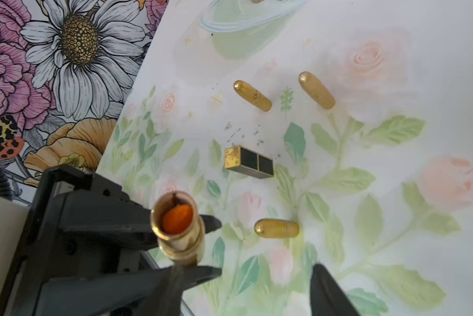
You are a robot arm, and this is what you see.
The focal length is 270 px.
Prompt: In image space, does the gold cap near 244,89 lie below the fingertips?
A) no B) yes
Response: A

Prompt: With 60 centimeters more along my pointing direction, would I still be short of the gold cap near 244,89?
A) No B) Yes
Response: A

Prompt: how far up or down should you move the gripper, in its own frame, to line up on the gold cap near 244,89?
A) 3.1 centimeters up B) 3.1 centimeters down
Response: B

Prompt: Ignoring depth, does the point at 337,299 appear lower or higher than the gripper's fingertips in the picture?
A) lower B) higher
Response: A

